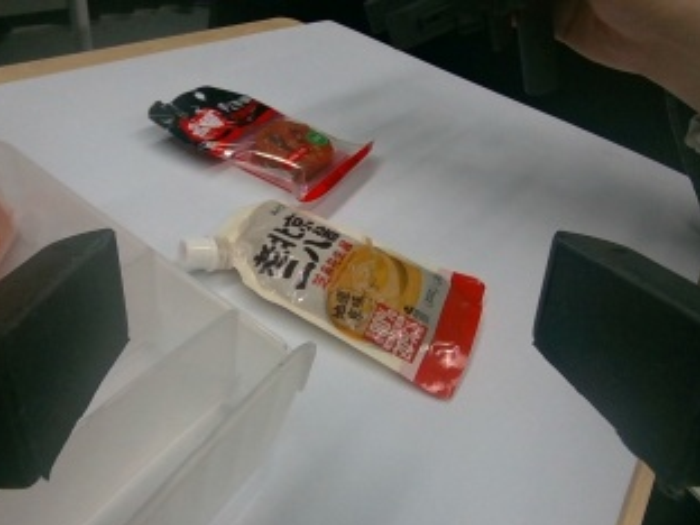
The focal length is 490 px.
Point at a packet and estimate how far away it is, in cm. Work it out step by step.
Position in the image: (400, 308)
Endpoints: (229, 220), (470, 345)
Apparent size = √((470 − 229)² + (345 − 220)²) = 271 px
Real size ≈ 15.9 cm
Depth = focal length × real size ÷ apparent size = 490 × 15.9 ÷ 271 = 28.7 cm
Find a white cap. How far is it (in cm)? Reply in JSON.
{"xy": [203, 252], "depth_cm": 26.3}
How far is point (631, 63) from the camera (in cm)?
28.9
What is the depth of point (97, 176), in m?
0.332
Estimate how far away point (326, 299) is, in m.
0.263
